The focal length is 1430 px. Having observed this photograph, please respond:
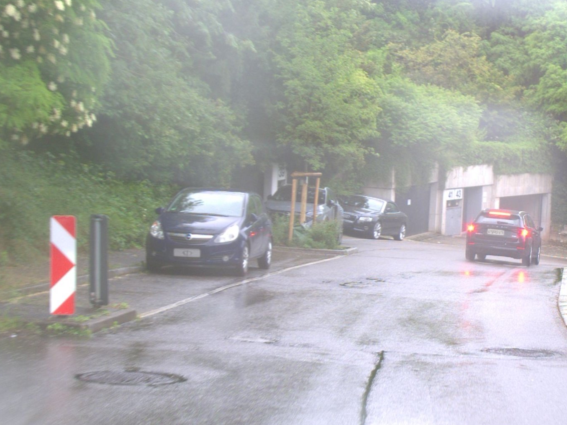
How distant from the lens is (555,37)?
71.0 metres

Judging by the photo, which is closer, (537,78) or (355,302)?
(355,302)

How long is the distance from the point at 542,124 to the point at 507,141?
4.41m

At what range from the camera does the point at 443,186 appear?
61.0 metres

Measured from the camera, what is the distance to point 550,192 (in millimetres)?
70074

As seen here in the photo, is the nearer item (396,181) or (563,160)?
(396,181)

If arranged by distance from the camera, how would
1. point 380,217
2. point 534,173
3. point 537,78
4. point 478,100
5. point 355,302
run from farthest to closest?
point 537,78, point 534,173, point 478,100, point 380,217, point 355,302

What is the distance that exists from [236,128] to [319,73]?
2.56 m

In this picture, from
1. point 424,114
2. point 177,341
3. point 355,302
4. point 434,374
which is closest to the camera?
point 434,374

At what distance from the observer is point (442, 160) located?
57795mm

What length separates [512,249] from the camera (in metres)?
37.4

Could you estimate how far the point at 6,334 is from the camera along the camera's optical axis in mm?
14161

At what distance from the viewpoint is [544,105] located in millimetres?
69933

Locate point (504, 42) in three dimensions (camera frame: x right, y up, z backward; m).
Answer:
(11.32, 8.62, -73.08)

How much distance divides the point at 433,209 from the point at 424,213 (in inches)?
46.4

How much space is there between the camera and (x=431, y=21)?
76052 millimetres

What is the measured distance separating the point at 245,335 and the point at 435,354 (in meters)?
2.04

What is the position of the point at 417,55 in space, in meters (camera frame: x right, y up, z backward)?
(6.21, 7.24, -66.39)

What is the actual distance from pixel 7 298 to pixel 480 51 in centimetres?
5310

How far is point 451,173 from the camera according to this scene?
200ft

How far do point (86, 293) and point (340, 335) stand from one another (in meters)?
2.85

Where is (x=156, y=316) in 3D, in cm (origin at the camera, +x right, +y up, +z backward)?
(-144, -118, -1639)

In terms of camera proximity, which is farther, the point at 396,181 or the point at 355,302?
the point at 396,181
